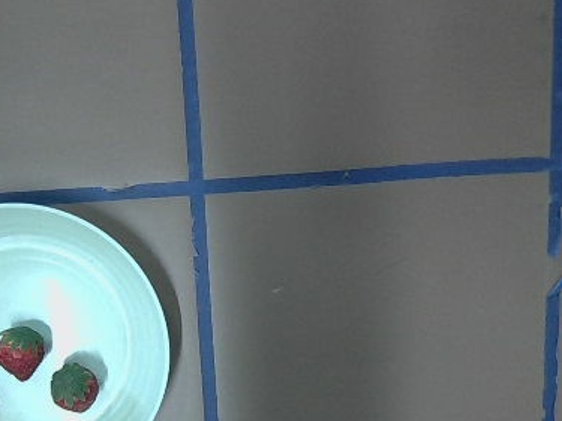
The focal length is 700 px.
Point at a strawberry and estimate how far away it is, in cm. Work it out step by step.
Position in the image: (21, 348)
Edges: (4, 369), (33, 331)
Span in the image = sqrt((33 - 4)^2 + (369 - 331)^2) = 48 px
Actual span: about 3.1 cm
Depth = focal length * actual span / span in the image = 700 * 3.1 / 48 = 45.2 cm
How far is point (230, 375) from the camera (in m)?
0.497
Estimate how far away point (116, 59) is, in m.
0.459
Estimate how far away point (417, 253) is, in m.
0.479
